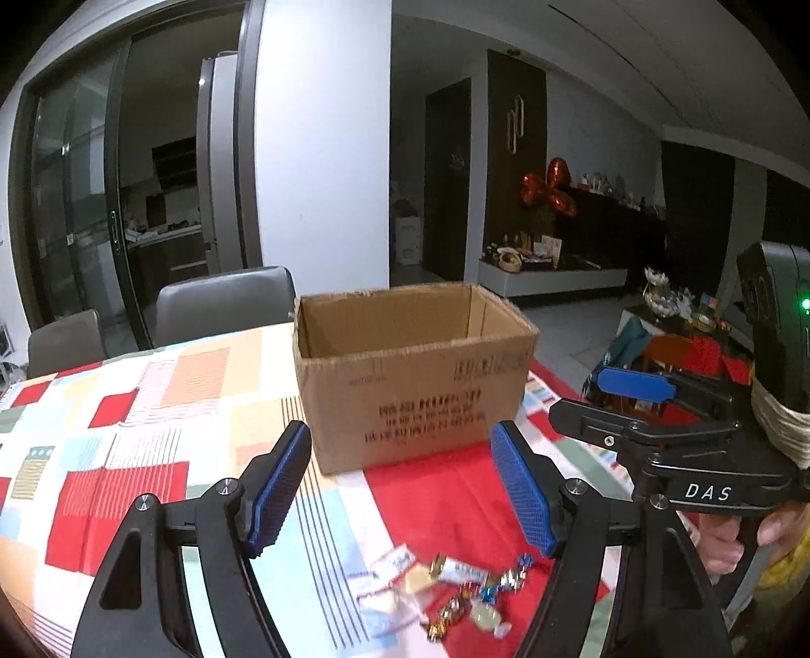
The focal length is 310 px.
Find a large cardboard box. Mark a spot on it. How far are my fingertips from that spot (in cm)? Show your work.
Where the fingertips would meet: at (400, 425), depth: about 13.1 cm
Large cardboard box: at (411, 371), depth: about 26.6 cm
Ahead = object depth - fingertip depth = 26.6 - 13.1 = 13.5 cm
Right of the fingertips: about 0.9 cm
Down from the fingertips: about -1.2 cm
Distance = sqrt(ahead^2 + right^2 + down^2) = sqrt(13.5^2 + 0.9^2 + (-1.2)^2) = 13.6 cm
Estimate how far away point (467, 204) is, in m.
2.612
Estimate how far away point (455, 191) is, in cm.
275.7
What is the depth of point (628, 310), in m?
1.640
